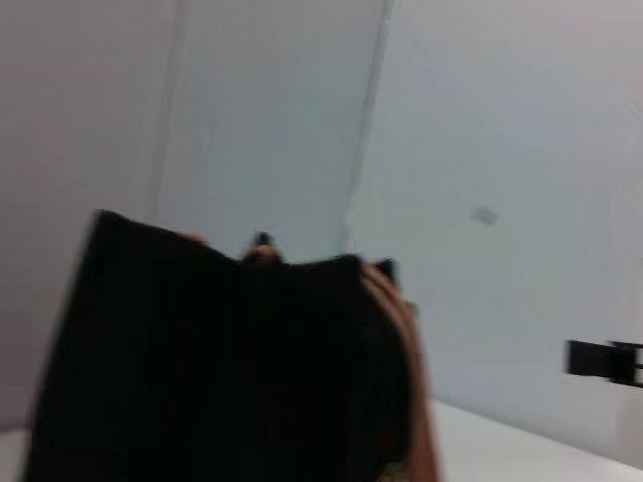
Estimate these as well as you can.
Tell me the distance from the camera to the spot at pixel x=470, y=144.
0.809 m
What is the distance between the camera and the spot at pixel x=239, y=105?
0.663 m
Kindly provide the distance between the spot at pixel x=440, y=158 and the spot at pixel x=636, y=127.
0.232 m
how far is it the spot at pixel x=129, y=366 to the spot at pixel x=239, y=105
0.439 m
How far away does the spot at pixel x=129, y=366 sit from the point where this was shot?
0.274 m
